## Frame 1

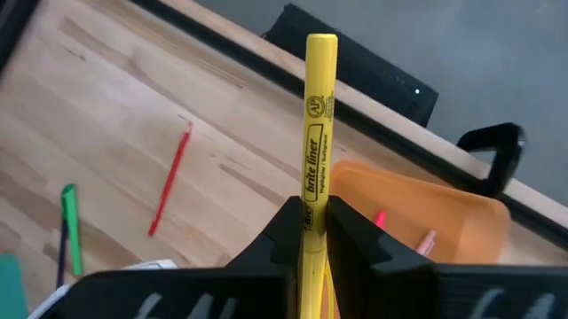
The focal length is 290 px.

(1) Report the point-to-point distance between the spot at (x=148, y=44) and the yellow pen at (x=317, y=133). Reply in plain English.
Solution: Taking depth into account, the spot at (x=148, y=44) and the yellow pen at (x=317, y=133) are 0.440 m apart.
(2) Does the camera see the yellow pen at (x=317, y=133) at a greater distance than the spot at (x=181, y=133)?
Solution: no
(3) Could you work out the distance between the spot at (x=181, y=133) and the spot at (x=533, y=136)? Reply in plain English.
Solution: The direct distance between the spot at (x=181, y=133) and the spot at (x=533, y=136) works out to 1.343 m.
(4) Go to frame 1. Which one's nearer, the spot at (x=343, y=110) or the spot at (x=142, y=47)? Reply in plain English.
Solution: Checking the spot at (x=343, y=110) against the spot at (x=142, y=47), the one with less depth is the spot at (x=343, y=110).
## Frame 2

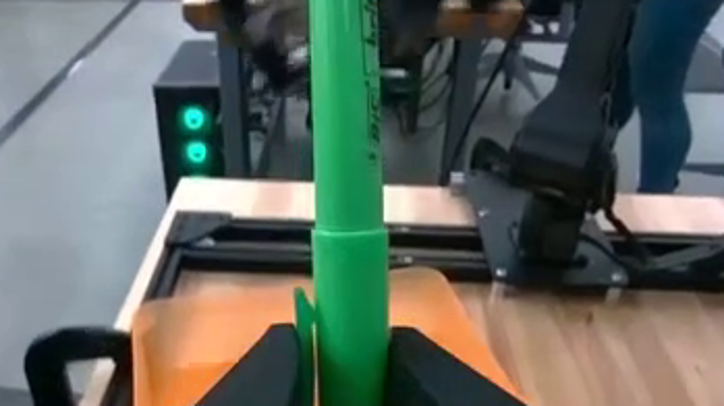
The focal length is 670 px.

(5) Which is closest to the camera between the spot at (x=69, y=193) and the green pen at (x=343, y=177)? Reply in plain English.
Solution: In the depth comparison of the spot at (x=69, y=193) and the green pen at (x=343, y=177), the closer one is the green pen at (x=343, y=177).
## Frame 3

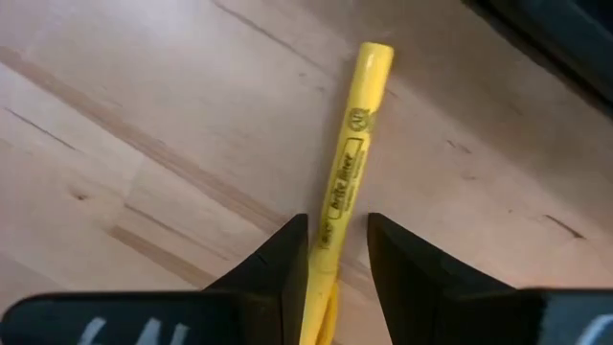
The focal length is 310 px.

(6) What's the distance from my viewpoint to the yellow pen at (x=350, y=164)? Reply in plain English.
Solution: In this image, the depth of the yellow pen at (x=350, y=164) is roughly 0.096 m.
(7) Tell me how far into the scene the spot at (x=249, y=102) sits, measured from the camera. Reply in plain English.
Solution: Relative to the camera, the spot at (x=249, y=102) sits at a depth of 0.101 m.
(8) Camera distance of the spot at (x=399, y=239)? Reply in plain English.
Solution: The depth of the spot at (x=399, y=239) is 0.082 m.
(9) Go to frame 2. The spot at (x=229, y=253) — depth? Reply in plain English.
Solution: The spot at (x=229, y=253) lies at roughly 0.656 m from the camera.
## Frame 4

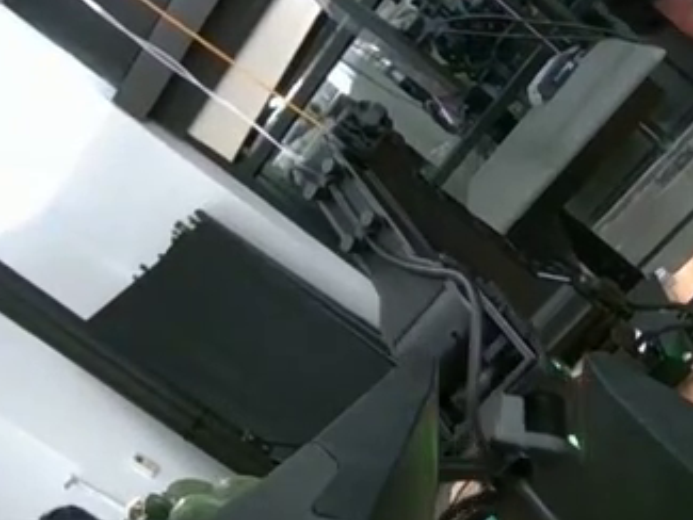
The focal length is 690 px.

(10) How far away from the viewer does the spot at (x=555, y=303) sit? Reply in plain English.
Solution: The camera's distance to the spot at (x=555, y=303) comes out to 0.655 m.
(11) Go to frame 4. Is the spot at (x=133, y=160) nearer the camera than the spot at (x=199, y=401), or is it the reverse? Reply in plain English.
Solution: For the spot at (x=133, y=160) versus the spot at (x=199, y=401), closer to the camera is the spot at (x=199, y=401).
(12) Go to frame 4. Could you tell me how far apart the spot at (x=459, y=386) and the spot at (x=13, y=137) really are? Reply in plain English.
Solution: The real-world distance between the spot at (x=459, y=386) and the spot at (x=13, y=137) is approximately 3.957 m.
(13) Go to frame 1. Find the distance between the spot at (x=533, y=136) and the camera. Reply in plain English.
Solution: The distance from the camera to the spot at (x=533, y=136) is 1.135 m.
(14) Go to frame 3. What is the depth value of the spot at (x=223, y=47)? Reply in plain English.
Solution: The depth of the spot at (x=223, y=47) is 0.096 m.
